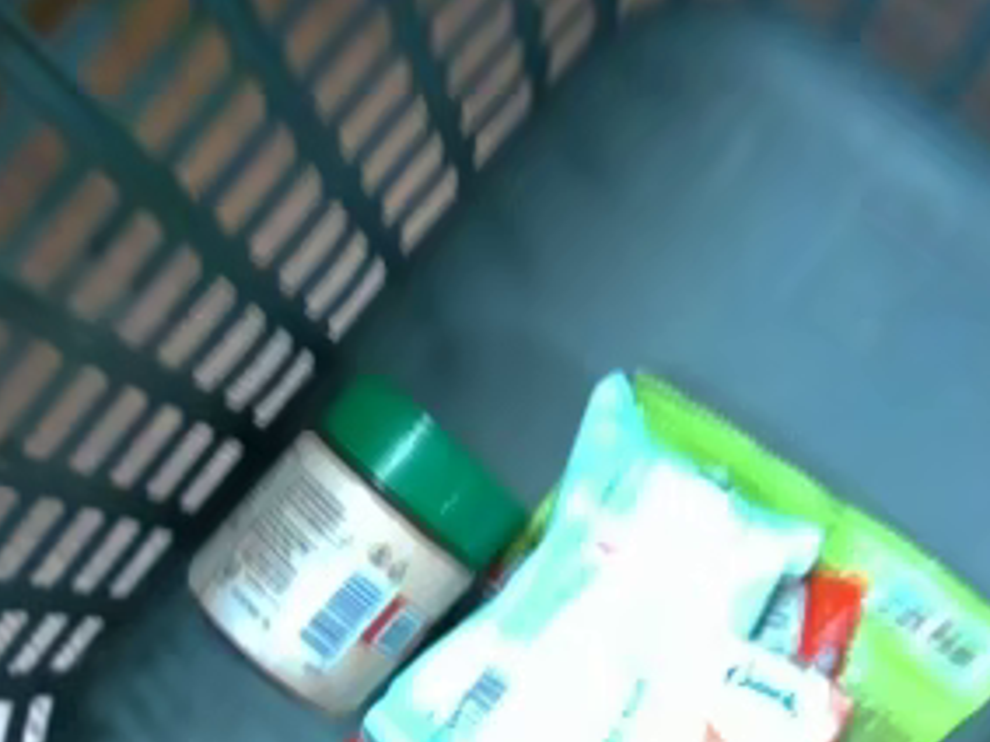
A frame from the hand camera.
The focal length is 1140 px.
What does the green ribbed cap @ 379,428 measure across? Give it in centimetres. It's about 2 cm across.
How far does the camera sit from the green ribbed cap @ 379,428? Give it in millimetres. Somewhere near 313 mm.
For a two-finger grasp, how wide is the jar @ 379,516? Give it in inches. 3 in or so.
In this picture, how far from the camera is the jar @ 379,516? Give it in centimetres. The depth is 31 cm.
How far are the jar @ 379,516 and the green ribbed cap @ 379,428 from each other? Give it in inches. I get 1 in.
